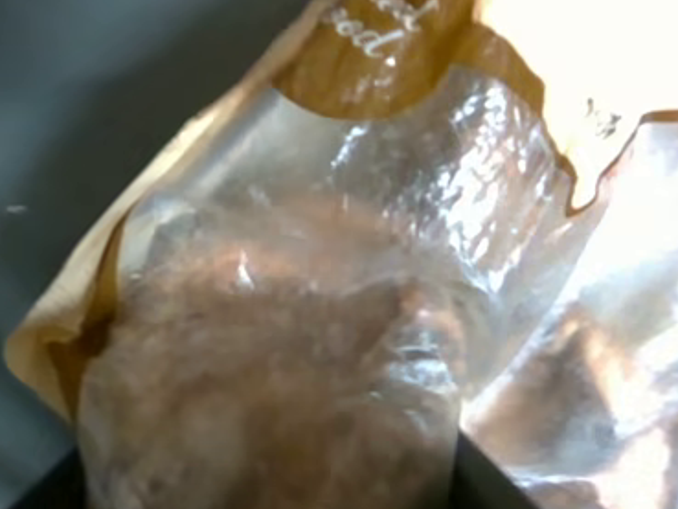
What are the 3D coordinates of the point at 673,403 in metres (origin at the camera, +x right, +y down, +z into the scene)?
(0.069, 0.031, 0.132)

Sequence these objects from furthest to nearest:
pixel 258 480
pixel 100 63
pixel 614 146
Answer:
pixel 614 146, pixel 100 63, pixel 258 480

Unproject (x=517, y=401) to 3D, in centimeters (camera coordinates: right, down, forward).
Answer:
(3.4, 2.9, 12.1)

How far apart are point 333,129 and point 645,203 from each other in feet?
0.216

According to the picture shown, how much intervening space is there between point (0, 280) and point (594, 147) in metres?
0.107

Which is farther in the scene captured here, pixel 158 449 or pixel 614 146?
pixel 614 146

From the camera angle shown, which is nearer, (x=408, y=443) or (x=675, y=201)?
(x=408, y=443)

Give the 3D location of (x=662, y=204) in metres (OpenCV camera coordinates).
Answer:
(0.062, -0.010, 0.123)

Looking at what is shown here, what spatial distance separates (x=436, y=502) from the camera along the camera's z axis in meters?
0.075

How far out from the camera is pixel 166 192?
0.088 m

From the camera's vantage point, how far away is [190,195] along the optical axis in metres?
0.089

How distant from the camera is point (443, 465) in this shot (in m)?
0.074

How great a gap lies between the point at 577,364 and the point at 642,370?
0.050 ft

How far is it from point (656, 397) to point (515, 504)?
7.5 cm

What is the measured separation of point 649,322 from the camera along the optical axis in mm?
126

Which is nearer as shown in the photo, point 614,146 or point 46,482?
point 46,482

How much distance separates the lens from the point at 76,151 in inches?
3.51

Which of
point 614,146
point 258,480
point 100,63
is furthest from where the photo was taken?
point 614,146

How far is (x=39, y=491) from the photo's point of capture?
0.066m

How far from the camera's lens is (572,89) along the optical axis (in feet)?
0.370

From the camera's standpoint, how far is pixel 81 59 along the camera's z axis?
3.38 inches

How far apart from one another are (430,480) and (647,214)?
0.076m
